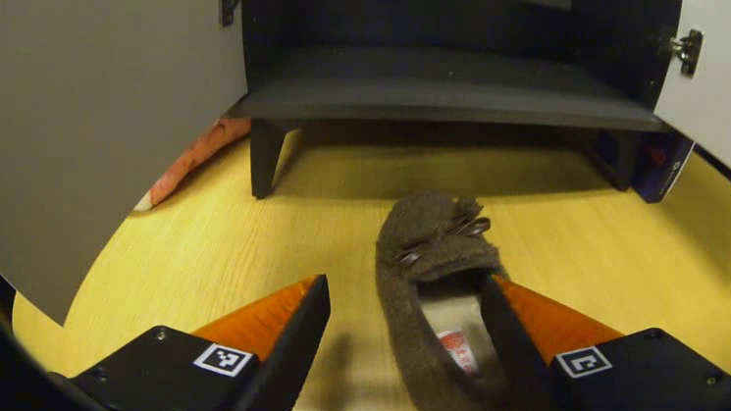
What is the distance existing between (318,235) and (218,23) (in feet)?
0.691

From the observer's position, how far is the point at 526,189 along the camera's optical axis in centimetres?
31.5

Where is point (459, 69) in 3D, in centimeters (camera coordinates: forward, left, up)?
(32.2, -10.9, 18.0)

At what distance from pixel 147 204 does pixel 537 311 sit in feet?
1.199

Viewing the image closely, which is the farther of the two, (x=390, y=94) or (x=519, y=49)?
(x=519, y=49)

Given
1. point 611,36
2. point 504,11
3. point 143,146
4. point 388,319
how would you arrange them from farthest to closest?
1. point 504,11
2. point 611,36
3. point 388,319
4. point 143,146

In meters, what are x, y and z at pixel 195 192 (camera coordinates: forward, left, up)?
(0.323, 0.195, 0.008)

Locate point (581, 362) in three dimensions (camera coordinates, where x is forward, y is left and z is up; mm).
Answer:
(64, -58, -56)

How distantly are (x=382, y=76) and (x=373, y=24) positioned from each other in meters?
0.211

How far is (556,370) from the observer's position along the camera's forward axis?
68mm

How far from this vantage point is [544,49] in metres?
0.411

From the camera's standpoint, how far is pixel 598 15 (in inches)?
11.38

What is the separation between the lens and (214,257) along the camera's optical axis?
0.256m

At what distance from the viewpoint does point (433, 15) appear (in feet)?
1.295

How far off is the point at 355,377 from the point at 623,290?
0.229 metres

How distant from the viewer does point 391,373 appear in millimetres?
179

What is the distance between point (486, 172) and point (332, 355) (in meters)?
0.273

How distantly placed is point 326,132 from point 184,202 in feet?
0.706

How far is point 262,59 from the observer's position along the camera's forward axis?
0.295m

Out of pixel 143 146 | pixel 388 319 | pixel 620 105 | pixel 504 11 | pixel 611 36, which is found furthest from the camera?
pixel 504 11

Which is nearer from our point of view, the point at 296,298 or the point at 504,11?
the point at 296,298

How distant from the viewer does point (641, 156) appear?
0.272 meters

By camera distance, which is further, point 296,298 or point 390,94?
point 390,94
